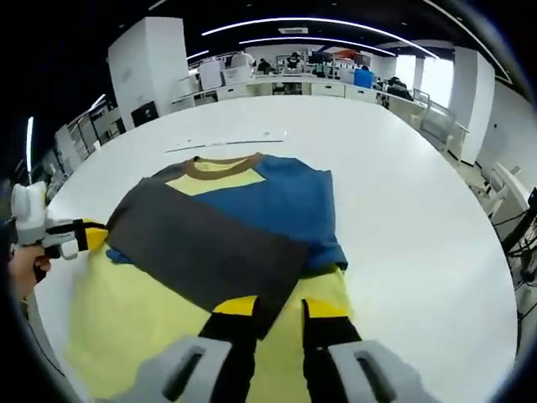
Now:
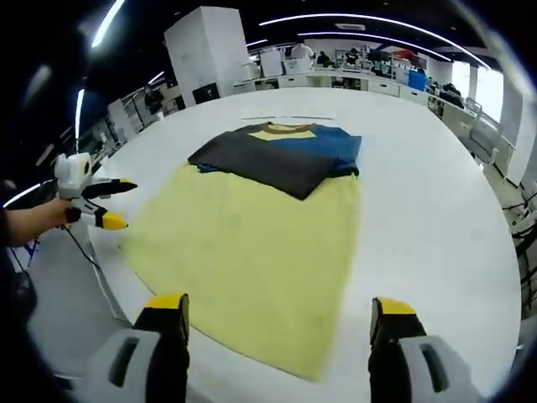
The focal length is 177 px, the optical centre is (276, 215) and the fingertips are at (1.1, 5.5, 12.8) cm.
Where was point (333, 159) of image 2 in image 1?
[304, 240]
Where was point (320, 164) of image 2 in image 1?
[283, 253]
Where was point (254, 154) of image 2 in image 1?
[170, 231]
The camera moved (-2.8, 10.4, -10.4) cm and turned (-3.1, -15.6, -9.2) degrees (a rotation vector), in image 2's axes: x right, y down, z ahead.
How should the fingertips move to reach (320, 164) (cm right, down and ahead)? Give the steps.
Same point in image 1: (283, 253)
Lens distortion: small
With the camera's turn undone = (283, 253) rotated by (3.1, 15.6, 9.2) degrees = (327, 249)
Shift in y = 249 - 164 = 85 px
Pixels from centre = 249 - 215 = 34 px
Depth = (focal length * move down - pixels from centre * move ahead) / shift = (177 * 10.4 - 34 * (-10.4)) / 85 = (1840.8 - (-353.6)) / 85 = 2194.4 / 85 = 25.8 cm
Right of the camera: about 6.7 cm
Down from the camera: about -7.8 cm
From the fingertips = (right, down, depth) - fingertips = (6.7, -7.8, 25.8) - (1.1, 5.5, 12.8) = (5.6, -13.3, 13.0) cm
Would closing now pinch that exact spot? no
